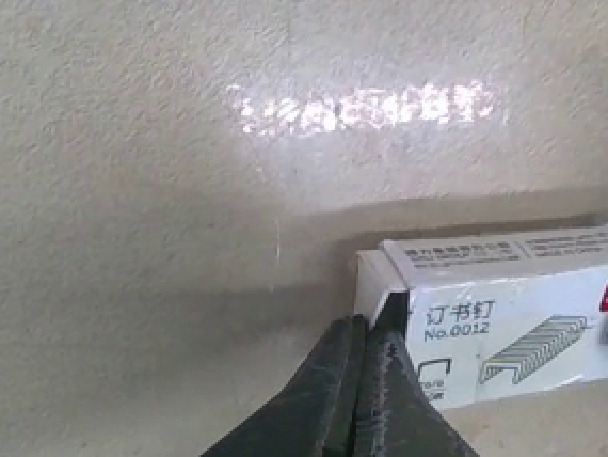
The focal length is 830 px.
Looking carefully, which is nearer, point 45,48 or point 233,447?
point 233,447

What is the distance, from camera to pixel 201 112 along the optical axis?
0.142 m

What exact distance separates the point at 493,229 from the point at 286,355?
0.160 feet

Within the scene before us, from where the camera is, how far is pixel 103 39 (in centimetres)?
13.4

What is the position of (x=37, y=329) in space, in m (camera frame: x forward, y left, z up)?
(0.150, 0.045, -0.017)

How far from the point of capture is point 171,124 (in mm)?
142

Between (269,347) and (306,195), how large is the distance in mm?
32

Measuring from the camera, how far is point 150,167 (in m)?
0.144

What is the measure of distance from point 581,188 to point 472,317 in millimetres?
43

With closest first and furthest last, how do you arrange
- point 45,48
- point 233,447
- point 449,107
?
point 233,447, point 45,48, point 449,107

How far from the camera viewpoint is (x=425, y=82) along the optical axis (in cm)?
15.2

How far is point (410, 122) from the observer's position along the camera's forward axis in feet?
0.505

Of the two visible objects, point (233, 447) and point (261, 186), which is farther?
point (261, 186)

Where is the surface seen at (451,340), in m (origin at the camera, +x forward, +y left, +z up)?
(0.150, -0.027, -0.020)

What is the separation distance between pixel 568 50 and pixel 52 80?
94mm

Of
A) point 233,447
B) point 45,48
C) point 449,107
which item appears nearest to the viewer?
point 233,447

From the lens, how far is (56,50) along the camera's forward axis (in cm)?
13.3

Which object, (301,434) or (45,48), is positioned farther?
(45,48)

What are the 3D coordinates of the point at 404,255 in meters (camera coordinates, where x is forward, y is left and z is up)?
(0.151, -0.018, -0.005)

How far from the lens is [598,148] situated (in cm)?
16.8

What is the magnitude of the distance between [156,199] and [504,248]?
0.210 feet

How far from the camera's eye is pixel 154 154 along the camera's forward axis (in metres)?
0.143
